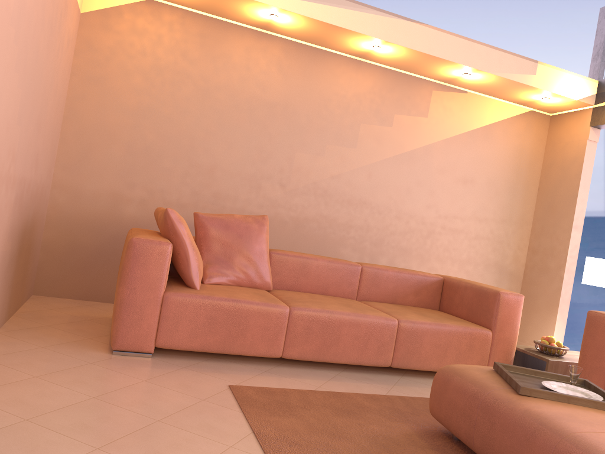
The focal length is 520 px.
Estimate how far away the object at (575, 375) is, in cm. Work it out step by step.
Edges: (575, 364), (575, 385)
Physical size ≈ 9.4 cm
Size in the image = 385 − 364 = 21 px
Distance = focal length × physical size ÷ size in the image = 520 × 9.4 ÷ 21 = 232.8 cm
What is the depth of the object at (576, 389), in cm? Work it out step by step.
Edges: (541, 382), (603, 398)
Physical size ≈ 27.3 cm
Size in the image = √((603 − 541)² + (398 − 382)²) = 64 px
Distance = focal length × physical size ÷ size in the image = 520 × 27.3 ÷ 64 = 221.8 cm
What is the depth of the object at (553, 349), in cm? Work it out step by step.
Edges: (533, 341), (569, 349)
Physical size ≈ 26.3 cm
Size in the image = √((569 − 533)² + (349 − 341)²) = 37 px
Distance = focal length × physical size ÷ size in the image = 520 × 26.3 ÷ 37 = 369.6 cm
